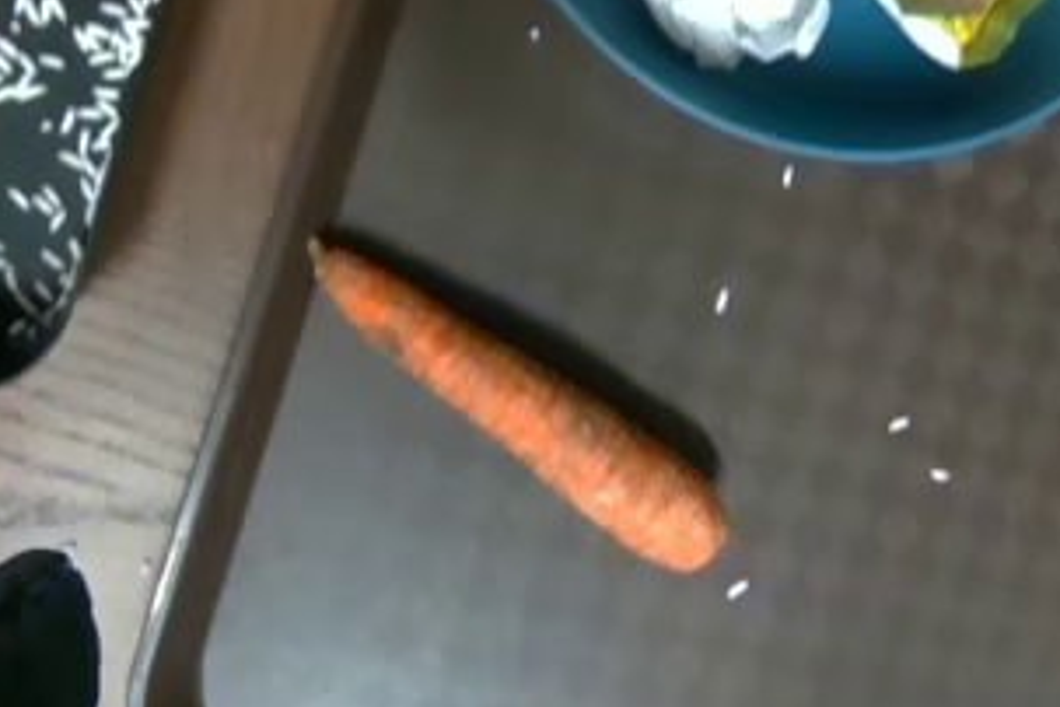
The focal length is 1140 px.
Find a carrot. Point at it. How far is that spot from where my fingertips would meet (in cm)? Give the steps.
Where the fingertips would meet: pixel (577, 607), depth ~ 9.5 cm
Carrot: pixel (606, 467), depth ~ 28.8 cm
Forward = object depth - fingertip depth = 28.8 - 9.5 = 19.3 cm
Right of the fingertips ~ 0.5 cm
Down from the fingertips ~ 3.3 cm
Total distance = sqrt(forward**2 + right**2 + down**2) = sqrt(19.3**2 + 0.5**2 + 3.3**2) = 19.6 cm
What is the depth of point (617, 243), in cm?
31.0
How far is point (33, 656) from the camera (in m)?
0.086
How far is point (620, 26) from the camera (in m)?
0.279
